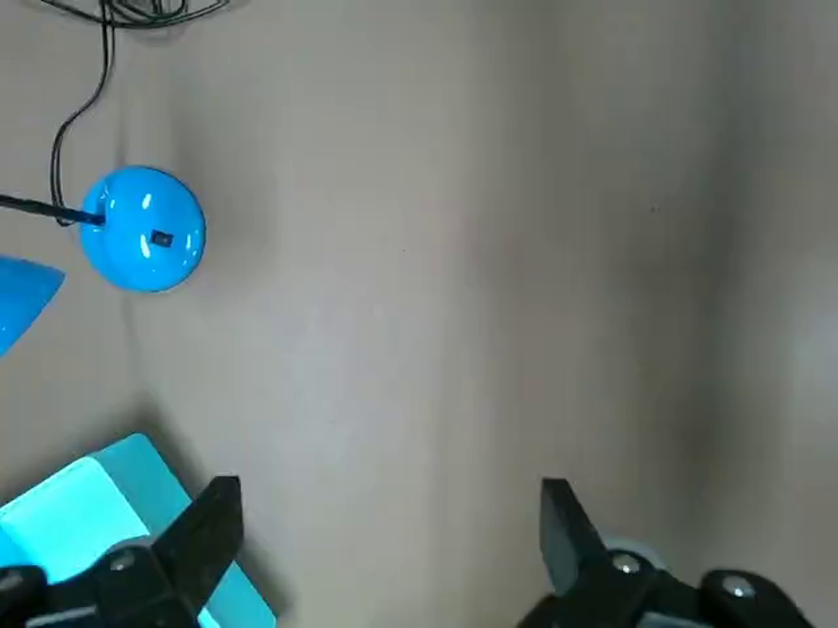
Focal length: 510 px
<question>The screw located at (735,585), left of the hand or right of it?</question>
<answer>right</answer>
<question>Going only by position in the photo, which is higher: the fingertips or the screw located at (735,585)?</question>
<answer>the fingertips</answer>
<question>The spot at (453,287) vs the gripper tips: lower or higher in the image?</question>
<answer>higher</answer>
